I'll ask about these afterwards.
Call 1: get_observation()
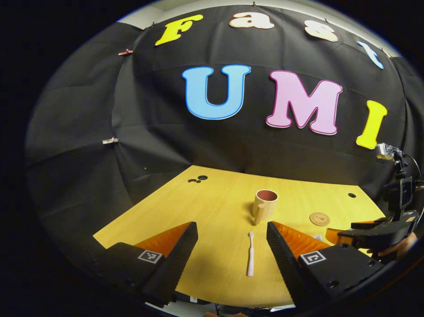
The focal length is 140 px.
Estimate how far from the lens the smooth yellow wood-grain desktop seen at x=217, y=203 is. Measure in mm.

Roughly 517 mm.

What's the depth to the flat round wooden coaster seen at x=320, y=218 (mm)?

Roughly 366 mm.

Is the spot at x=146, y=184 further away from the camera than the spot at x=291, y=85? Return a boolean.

True

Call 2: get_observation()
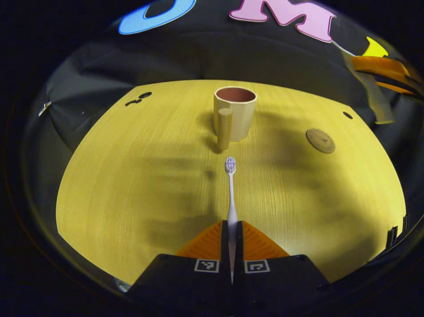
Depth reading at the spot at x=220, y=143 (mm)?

Roughly 239 mm.

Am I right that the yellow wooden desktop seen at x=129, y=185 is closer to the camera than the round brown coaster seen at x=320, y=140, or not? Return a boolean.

True

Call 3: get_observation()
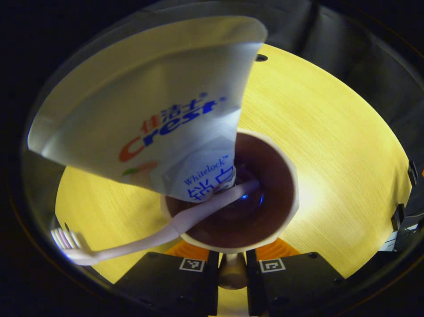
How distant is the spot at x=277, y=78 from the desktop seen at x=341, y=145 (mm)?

Roughly 196 mm.

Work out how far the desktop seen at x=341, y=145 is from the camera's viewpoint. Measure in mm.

Roughly 154 mm.

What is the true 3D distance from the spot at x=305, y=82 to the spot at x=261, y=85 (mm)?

Roughly 105 mm.

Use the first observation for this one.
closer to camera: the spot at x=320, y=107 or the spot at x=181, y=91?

The spot at x=320, y=107.

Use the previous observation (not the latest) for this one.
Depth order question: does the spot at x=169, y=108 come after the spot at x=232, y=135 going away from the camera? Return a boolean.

True

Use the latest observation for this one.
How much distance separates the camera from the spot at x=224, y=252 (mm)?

Roughly 61 mm.

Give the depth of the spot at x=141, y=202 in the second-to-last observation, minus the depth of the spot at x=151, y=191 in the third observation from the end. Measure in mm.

-593 mm.

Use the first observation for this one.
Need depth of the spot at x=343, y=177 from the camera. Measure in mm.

Roughly 555 mm.

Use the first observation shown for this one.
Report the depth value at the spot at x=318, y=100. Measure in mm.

Roughly 449 mm.

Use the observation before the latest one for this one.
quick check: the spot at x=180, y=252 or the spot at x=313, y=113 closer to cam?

The spot at x=180, y=252.

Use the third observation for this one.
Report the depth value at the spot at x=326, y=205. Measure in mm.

Roughly 136 mm.

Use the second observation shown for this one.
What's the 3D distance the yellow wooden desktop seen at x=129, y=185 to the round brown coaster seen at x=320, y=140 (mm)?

Roughly 438 mm.

